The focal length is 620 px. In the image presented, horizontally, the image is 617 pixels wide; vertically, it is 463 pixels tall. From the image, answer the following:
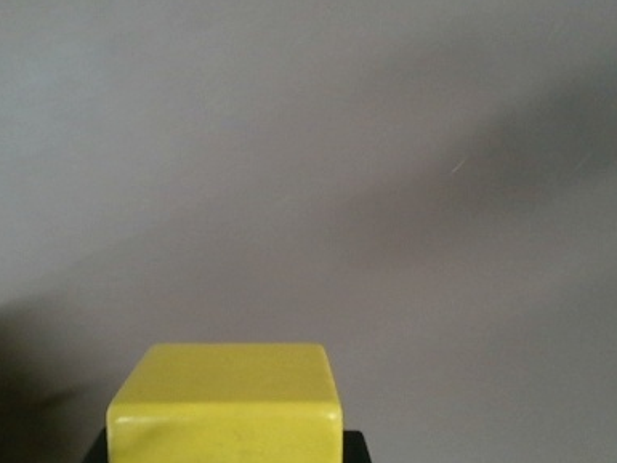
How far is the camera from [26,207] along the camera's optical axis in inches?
18.48

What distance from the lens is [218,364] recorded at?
6.37 inches

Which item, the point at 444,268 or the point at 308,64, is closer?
the point at 308,64

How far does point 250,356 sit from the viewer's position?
0.170 m

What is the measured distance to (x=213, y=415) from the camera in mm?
133

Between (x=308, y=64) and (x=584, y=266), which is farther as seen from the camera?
(x=584, y=266)

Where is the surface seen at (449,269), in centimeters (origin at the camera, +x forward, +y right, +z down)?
(48.4, 10.8, 3.0)

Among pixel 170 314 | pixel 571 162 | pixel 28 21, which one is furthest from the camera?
pixel 170 314

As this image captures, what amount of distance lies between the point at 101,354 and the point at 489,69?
0.374 m

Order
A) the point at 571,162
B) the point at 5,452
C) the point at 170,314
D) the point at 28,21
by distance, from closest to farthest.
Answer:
the point at 28,21 → the point at 571,162 → the point at 170,314 → the point at 5,452

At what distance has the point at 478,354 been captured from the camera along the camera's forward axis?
0.506 meters

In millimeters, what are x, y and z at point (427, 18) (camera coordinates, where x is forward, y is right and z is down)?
(430, 81, -146)

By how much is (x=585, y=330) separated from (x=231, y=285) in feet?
0.927

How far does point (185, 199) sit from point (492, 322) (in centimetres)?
26.0

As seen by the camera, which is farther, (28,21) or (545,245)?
(545,245)

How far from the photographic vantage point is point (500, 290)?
489 mm

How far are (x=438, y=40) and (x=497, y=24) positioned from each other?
0.134ft

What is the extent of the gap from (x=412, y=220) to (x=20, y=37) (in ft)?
1.034

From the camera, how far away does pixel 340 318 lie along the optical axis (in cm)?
49.7

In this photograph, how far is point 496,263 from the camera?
1.582 feet

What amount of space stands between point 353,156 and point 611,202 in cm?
19.4

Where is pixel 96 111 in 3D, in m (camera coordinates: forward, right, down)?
(0.448, -0.155, -0.088)

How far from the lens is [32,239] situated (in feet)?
1.564
